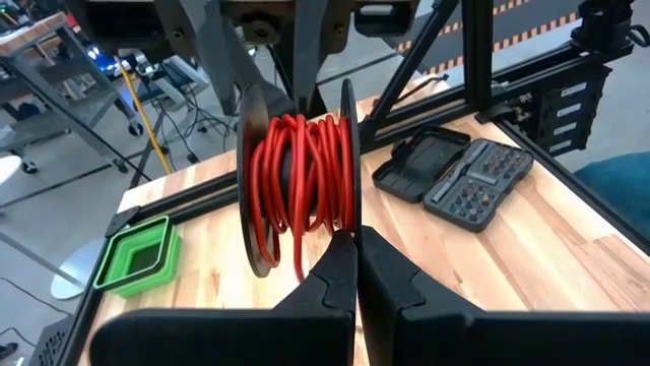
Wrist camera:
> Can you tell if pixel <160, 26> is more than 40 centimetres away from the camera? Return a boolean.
false
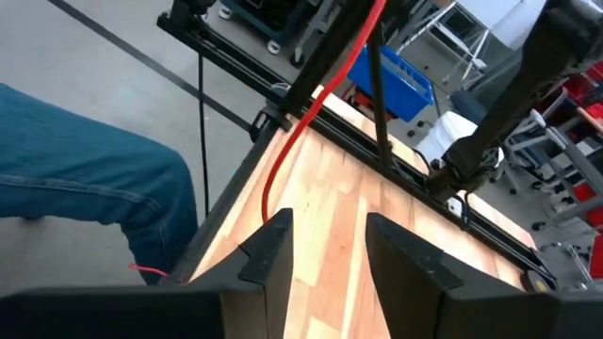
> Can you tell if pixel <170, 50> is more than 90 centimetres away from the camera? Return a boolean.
true
